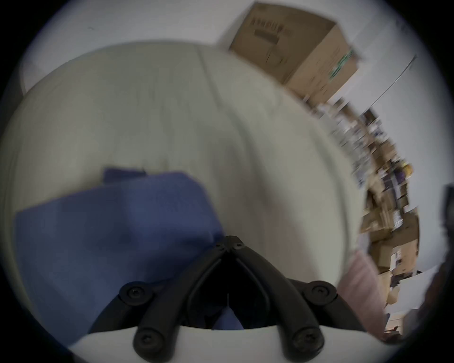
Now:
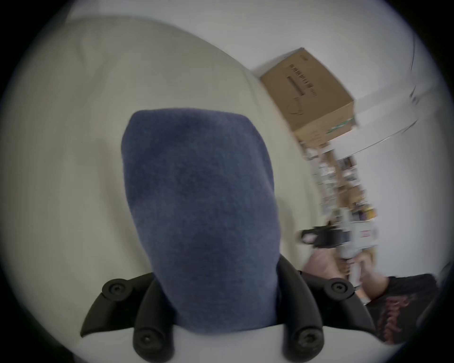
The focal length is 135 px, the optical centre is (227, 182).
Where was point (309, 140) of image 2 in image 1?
[312, 93]
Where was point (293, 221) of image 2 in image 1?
[280, 231]
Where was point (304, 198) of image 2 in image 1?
[317, 169]
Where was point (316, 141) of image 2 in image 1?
[322, 93]
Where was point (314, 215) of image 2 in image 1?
[344, 194]
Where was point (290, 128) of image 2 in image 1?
[278, 81]
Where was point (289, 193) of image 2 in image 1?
[268, 167]
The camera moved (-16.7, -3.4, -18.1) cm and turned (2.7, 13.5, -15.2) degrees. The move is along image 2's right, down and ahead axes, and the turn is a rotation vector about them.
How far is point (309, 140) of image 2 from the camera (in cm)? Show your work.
In image 1: (312, 93)
Lens distortion: too large to triangulate
Depth ≈ 89.3 cm
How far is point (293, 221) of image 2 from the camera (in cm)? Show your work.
In image 1: (280, 231)
Lens distortion: too large to triangulate
Depth ≈ 32.4 cm
